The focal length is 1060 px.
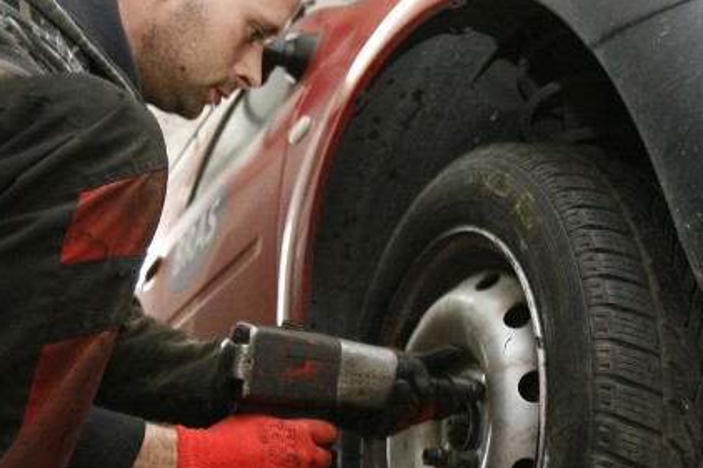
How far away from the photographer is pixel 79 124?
1018mm

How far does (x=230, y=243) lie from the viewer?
2.01 metres

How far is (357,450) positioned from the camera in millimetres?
1464

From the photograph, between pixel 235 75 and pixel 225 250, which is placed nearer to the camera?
pixel 235 75

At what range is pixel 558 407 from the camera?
1.01m

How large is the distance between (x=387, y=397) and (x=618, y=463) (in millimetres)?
340

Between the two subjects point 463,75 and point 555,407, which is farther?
point 463,75

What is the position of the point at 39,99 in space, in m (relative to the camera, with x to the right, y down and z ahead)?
(-0.30, -0.13, 1.01)

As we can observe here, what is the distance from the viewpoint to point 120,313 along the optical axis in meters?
1.02

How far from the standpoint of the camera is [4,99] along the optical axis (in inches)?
39.8

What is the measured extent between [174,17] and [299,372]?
599 millimetres

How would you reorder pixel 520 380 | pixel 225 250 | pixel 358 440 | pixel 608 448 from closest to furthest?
pixel 608 448 → pixel 520 380 → pixel 358 440 → pixel 225 250

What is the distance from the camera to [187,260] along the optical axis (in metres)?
2.34

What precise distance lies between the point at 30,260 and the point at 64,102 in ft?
0.55

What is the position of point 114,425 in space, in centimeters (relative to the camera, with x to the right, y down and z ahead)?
(-30, 24, 135)

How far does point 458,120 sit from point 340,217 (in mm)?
237

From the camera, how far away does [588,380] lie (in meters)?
0.98

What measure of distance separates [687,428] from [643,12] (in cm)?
38

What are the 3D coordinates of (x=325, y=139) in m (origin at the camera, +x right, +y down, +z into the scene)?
(-0.04, -0.14, 1.59)

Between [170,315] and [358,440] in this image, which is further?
[170,315]

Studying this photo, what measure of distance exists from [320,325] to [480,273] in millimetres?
406

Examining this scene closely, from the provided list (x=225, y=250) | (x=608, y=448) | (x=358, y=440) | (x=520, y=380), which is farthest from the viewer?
(x=225, y=250)

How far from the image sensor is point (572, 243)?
3.40ft
